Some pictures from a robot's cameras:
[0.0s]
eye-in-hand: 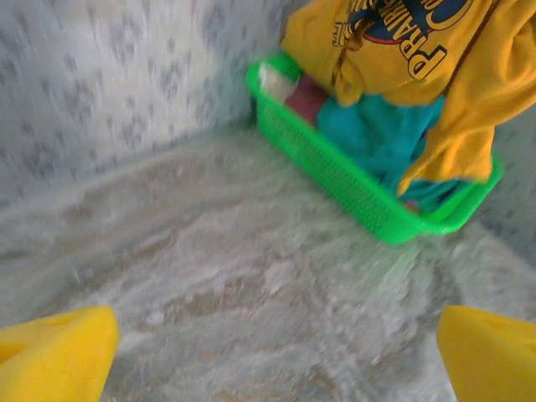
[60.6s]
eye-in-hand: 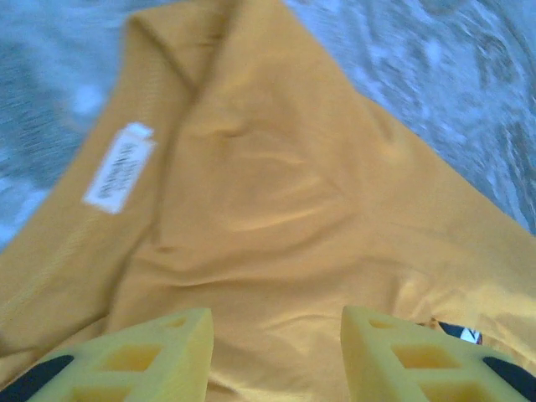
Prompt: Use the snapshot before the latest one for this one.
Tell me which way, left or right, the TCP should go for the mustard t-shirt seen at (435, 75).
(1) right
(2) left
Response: (1)

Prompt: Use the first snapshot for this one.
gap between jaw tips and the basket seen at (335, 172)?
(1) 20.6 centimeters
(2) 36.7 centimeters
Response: (2)

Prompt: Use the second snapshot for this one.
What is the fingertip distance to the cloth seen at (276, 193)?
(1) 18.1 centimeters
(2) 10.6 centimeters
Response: (2)

